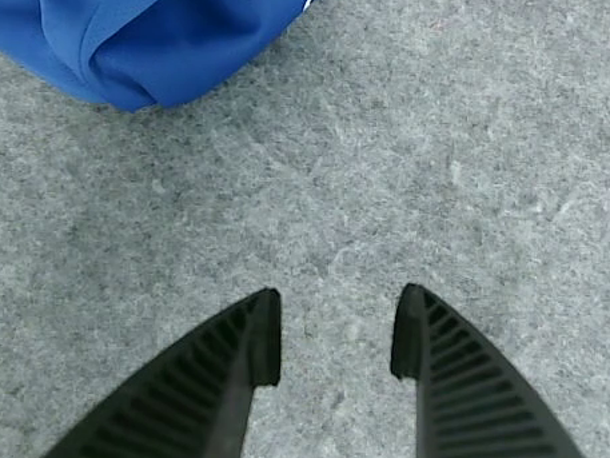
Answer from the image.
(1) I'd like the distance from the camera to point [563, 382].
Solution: 238 millimetres.
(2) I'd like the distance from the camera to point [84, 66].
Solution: 199 millimetres.
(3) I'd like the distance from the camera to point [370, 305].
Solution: 237 millimetres.
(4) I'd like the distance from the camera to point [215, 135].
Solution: 241 millimetres.
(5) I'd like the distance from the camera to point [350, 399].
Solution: 233 millimetres.
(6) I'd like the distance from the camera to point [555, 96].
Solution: 252 millimetres.
